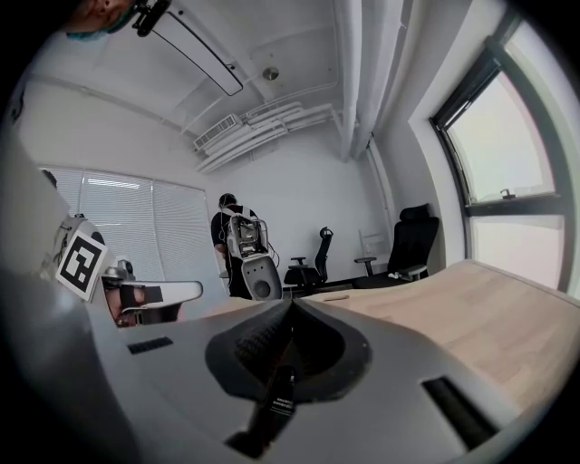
Input: Which of the two, the spot at pixel [235, 164] or the spot at pixel [233, 151], is further from the camera?
Output: spot at pixel [235, 164]
Input: I'd like to know which is nearer the camera: the spot at pixel [271, 174] or the spot at pixel [381, 282].
Output: spot at pixel [381, 282]
Input: Guess how far the spot at pixel [169, 270] is from the lens. Measure in meters.
Output: 1.56
Input: The spot at pixel [249, 134] and the spot at pixel [234, 163]: how much farther off is the second one? Measure in meters.
Output: 0.69
